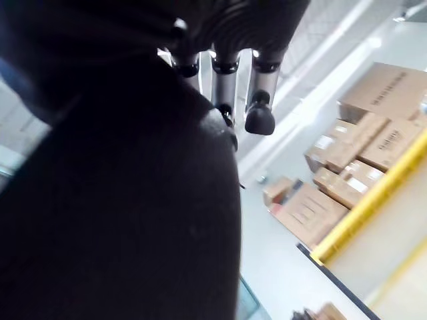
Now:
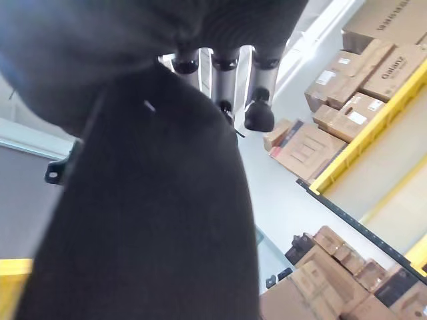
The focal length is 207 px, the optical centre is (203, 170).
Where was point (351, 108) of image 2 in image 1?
[351, 174]
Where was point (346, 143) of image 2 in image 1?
[347, 209]
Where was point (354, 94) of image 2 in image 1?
[352, 161]
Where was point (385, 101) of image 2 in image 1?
[384, 171]
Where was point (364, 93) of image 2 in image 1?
[362, 161]
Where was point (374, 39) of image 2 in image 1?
[369, 112]
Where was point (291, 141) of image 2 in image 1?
[292, 200]
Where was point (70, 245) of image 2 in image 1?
on the gripper
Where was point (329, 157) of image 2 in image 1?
[330, 222]
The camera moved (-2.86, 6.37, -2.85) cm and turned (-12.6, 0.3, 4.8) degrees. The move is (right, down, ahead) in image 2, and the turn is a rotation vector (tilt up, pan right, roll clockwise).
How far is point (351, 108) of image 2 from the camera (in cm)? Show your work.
Match in image 1: (351, 174)
Lens distortion: small
With the camera's turn undone = (351, 174) rotated by (12.6, -0.3, -4.8) degrees = (351, 115)
Parallax in y = 115 − 108 = 7 px, too small to triangulate
Estimated depth ≈ 151.6 cm
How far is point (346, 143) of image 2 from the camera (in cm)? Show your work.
Match in image 1: (347, 209)
Lens distortion: small
With the camera's turn undone = (347, 209) rotated by (12.6, -0.3, -4.8) degrees = (345, 151)
Parallax in y = 151 − 143 = 8 px, too small to triangulate
Estimated depth ≈ 156.0 cm
